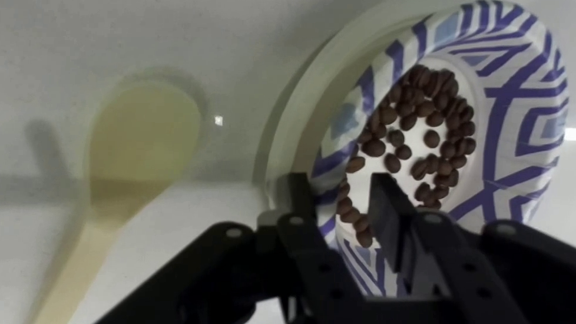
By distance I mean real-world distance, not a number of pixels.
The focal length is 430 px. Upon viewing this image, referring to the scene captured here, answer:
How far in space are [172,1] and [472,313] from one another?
127 mm

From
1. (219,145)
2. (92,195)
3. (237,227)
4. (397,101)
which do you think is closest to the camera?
(237,227)

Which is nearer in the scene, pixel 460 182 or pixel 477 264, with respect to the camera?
pixel 477 264

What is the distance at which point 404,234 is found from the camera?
0.451ft

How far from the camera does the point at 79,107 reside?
14.2 centimetres

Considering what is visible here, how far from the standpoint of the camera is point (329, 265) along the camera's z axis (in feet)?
0.325

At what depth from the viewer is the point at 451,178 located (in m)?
0.222

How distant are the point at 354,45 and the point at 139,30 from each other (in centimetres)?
8.1

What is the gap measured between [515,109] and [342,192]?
0.091 metres

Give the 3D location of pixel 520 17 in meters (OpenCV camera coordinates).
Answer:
(0.088, -0.055, 0.168)

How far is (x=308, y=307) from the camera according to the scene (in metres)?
0.087

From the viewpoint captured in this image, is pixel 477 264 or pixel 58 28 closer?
pixel 477 264

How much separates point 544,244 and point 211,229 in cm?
8.8

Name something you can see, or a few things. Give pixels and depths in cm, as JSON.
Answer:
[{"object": "patterned plate", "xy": [524, 81], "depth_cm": 19.8}, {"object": "pale spoon", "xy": [141, 152], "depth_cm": 15.5}]

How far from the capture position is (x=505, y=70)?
197 millimetres

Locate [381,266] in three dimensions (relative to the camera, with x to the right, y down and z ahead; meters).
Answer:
(0.043, 0.048, 0.204)

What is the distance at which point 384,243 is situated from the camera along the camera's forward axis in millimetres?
154

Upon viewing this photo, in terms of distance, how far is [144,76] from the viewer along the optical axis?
0.148 metres
